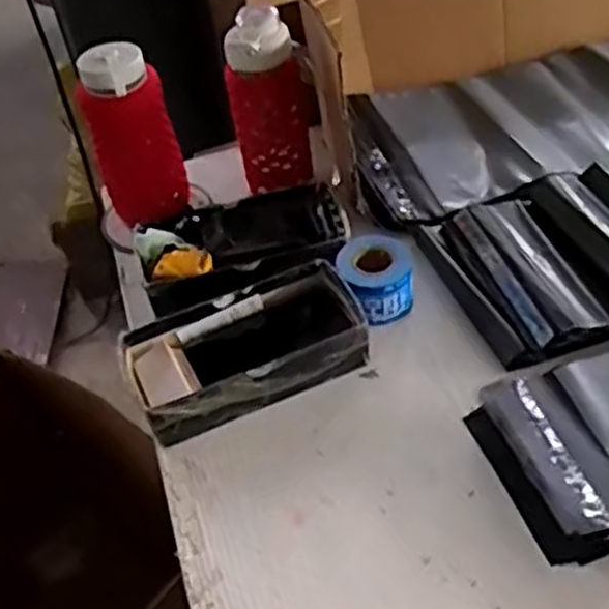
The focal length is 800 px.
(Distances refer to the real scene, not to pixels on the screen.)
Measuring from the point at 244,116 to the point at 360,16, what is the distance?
0.247 metres

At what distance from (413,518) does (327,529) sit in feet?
0.234

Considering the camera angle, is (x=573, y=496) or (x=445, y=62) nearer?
(x=573, y=496)

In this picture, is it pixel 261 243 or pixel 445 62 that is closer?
pixel 261 243

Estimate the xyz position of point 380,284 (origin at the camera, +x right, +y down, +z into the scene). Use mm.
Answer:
(75, -20, 781)

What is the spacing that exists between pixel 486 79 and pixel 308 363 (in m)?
0.590

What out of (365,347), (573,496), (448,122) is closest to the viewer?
(573,496)

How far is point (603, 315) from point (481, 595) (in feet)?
0.964

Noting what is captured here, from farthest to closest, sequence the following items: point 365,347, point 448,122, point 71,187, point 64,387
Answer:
1. point 71,187
2. point 64,387
3. point 448,122
4. point 365,347

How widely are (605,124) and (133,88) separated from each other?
1.928 feet

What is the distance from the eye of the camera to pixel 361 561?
2.091 ft

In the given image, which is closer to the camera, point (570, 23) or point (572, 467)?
point (572, 467)

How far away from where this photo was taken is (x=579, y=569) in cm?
61.4

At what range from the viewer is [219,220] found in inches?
34.03

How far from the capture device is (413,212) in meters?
0.900

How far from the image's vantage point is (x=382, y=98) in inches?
42.01

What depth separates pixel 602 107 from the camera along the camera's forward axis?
1035 millimetres

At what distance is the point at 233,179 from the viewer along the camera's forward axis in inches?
40.27

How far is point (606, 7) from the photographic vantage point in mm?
1088

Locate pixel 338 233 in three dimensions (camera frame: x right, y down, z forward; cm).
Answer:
(3.5, -7.4, 83.1)

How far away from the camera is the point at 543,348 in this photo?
0.747 meters

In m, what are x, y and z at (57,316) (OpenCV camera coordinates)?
(-0.655, 0.031, 2.109)

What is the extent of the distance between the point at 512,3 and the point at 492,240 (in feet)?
1.351
